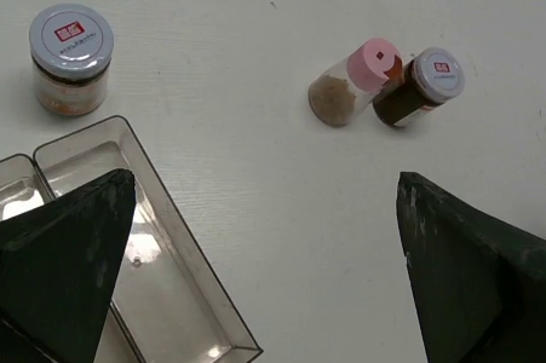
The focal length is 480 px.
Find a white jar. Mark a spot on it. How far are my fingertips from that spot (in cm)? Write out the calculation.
Where the fingertips would meet: pixel (263, 181), depth ≈ 14.9 cm
White jar: pixel (69, 38), depth ≈ 36.7 cm
Ahead = object depth − fingertip depth = 36.7 − 14.9 = 21.8 cm
Right of the fingertips ≈ -15.8 cm
Down from the fingertips ≈ -8.7 cm
Straight-line distance = √(ahead² + right² + down²) = √(21.8² + (-15.8)² + (-8.7)²) = 28.3 cm
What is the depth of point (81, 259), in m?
0.112
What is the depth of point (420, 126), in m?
0.606
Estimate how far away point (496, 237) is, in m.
0.090
